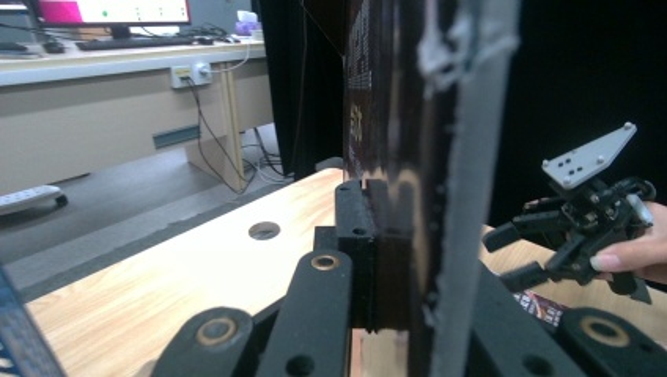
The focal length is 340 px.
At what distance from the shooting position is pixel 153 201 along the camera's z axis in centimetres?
173.5

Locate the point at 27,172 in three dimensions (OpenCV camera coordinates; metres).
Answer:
(-1.088, -0.058, 1.199)

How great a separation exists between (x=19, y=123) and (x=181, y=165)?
99.7cm

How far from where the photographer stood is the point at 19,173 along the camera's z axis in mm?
1184

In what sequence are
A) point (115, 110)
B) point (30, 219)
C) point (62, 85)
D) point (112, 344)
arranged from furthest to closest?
point (30, 219) → point (115, 110) → point (62, 85) → point (112, 344)

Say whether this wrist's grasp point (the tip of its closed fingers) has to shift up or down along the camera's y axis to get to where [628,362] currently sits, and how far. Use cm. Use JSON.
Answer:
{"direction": "down", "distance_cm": 1.8}

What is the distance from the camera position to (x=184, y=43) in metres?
1.539

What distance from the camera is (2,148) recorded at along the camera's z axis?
3.702ft

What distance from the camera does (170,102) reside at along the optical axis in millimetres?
1445

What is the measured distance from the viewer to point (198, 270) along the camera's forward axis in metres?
0.449

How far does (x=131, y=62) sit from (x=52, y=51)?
0.887 ft

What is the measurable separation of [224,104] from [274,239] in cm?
128.6

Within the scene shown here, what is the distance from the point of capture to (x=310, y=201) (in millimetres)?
609

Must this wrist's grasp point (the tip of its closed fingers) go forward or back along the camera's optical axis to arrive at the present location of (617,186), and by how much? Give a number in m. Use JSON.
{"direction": "forward", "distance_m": 0.193}

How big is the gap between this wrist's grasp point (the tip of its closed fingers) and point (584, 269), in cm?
29.5

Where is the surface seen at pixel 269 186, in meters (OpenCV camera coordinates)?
(-0.362, -0.013, 1.912)

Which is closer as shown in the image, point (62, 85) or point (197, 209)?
point (62, 85)

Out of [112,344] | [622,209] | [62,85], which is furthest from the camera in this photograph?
[62,85]

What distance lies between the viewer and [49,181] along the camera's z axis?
1254 millimetres

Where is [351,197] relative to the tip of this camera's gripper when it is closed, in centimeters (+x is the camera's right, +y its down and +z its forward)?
(-0.4, -0.5, 0.0)

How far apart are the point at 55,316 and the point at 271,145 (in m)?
1.808

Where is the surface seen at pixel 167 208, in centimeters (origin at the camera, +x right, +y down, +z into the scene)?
(-83.0, 9.8, 168.9)

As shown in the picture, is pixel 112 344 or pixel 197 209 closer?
pixel 112 344

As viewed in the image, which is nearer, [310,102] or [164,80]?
[164,80]

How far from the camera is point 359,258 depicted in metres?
0.086

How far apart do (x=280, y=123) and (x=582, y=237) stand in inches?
54.53

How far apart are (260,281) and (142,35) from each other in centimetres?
171.1
